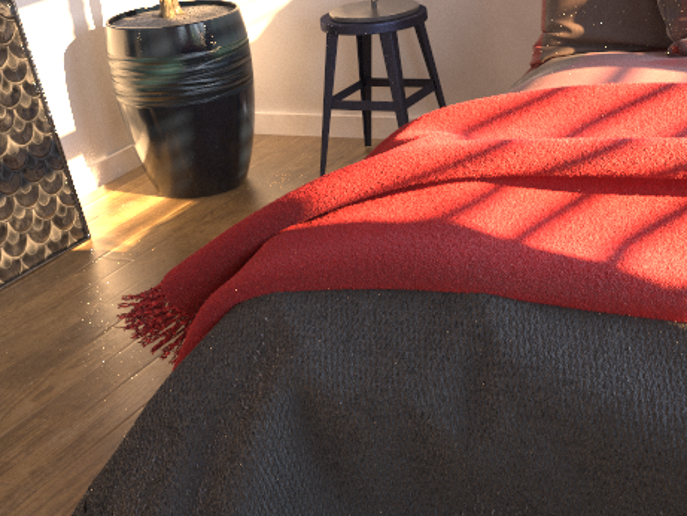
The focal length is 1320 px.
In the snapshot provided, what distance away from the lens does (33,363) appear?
3.19m

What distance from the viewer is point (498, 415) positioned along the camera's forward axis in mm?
1992

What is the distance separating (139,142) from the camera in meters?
4.20

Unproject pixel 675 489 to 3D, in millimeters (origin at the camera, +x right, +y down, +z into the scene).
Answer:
(485, 337, 1881)

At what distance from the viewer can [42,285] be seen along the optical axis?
3.67 meters

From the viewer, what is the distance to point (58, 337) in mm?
3315

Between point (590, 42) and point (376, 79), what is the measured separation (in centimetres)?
119

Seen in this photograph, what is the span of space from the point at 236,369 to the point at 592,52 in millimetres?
1532

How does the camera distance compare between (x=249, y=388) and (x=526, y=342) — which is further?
(x=249, y=388)

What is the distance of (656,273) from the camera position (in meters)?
1.96

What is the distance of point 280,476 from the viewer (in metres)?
2.16

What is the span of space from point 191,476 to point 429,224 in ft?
1.91

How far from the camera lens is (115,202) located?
4.30 m

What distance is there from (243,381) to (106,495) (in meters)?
0.36

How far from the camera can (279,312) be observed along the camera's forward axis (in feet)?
7.35

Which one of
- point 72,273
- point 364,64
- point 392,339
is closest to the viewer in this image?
point 392,339

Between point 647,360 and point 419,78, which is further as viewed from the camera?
point 419,78

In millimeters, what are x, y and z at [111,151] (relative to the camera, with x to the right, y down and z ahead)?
(-775, -350, 4538)

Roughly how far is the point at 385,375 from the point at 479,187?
1.26ft

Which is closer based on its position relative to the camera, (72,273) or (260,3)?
(72,273)

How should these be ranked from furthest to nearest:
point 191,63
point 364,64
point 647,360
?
point 364,64, point 191,63, point 647,360

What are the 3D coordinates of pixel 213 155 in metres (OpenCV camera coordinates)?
(-0.40, -0.31, 4.17)

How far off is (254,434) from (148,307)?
0.61 meters
